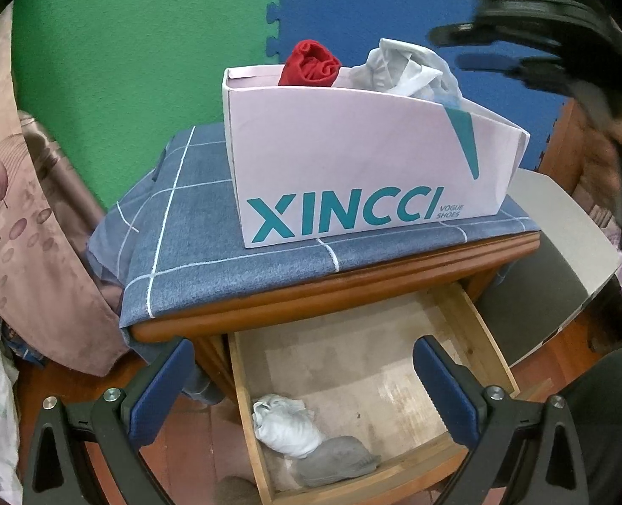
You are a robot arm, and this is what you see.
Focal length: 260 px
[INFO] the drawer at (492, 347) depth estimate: 30 cm
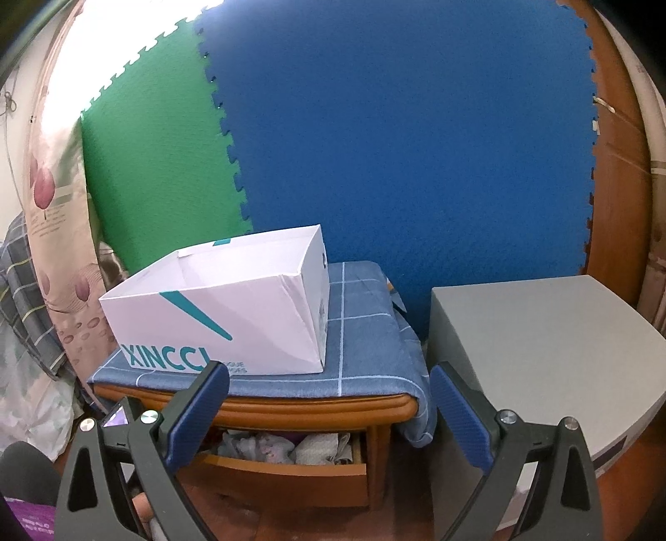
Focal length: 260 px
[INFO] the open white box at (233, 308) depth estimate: 22 cm
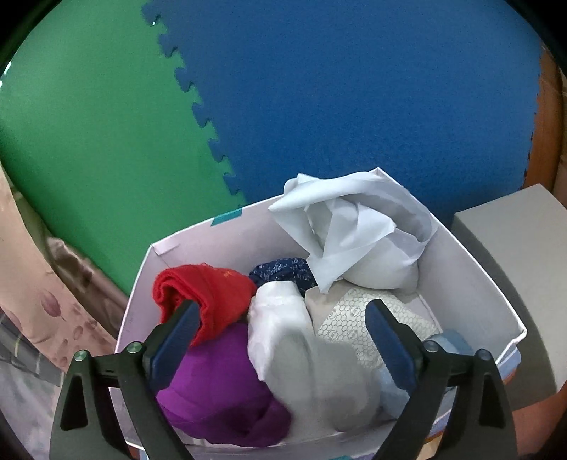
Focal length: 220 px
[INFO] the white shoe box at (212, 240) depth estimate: 25 cm
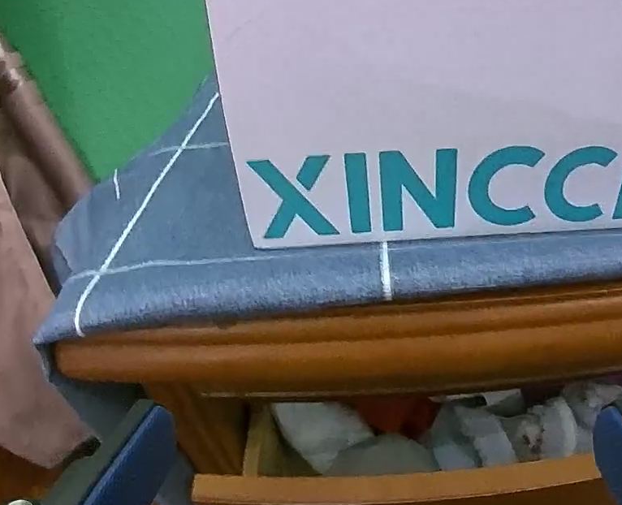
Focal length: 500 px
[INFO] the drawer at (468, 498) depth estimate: 21 cm
